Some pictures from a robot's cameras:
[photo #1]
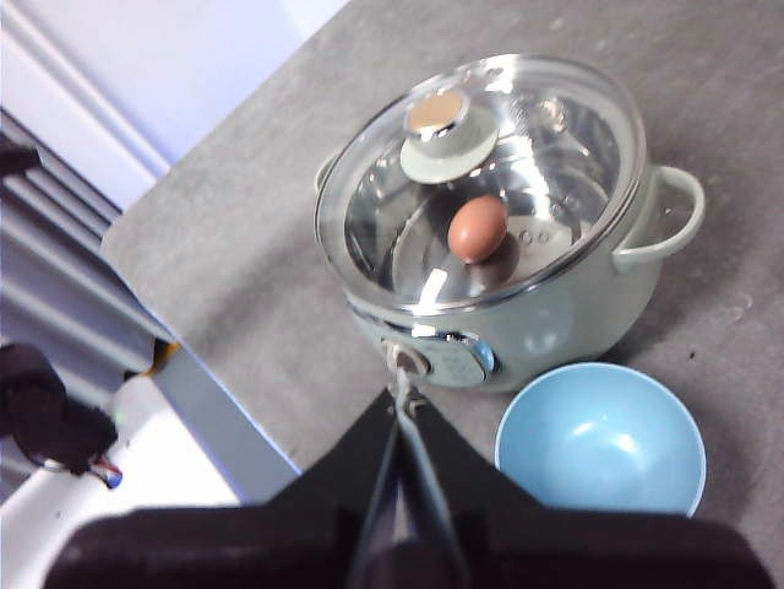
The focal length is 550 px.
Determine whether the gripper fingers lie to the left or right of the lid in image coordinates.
left
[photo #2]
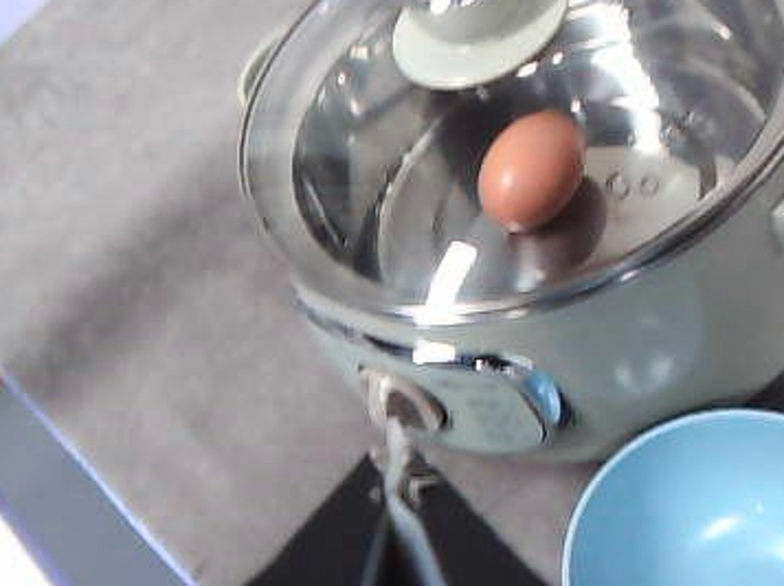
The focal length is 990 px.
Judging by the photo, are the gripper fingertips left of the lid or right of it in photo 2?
left
